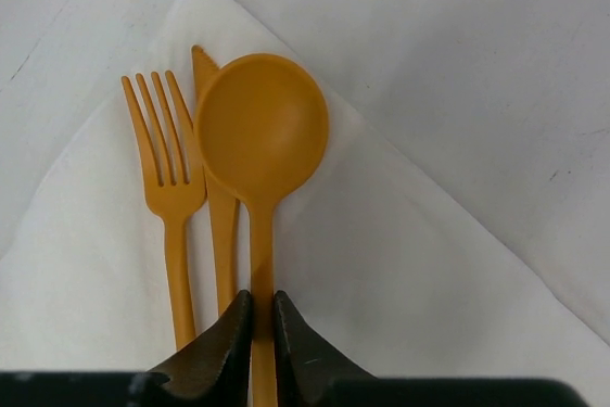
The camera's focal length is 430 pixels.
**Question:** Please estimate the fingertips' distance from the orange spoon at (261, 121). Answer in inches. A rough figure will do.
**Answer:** It measures 2 inches.

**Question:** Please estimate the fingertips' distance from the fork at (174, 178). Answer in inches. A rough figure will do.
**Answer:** It measures 2 inches.

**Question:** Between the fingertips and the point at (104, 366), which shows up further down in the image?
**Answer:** The point at (104, 366) is further down in the image.

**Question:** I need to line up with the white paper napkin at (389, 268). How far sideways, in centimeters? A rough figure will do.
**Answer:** Just about 4 centimeters right.

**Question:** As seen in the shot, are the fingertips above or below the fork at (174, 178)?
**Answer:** In the shot, the fingertips are below the fork at (174, 178).

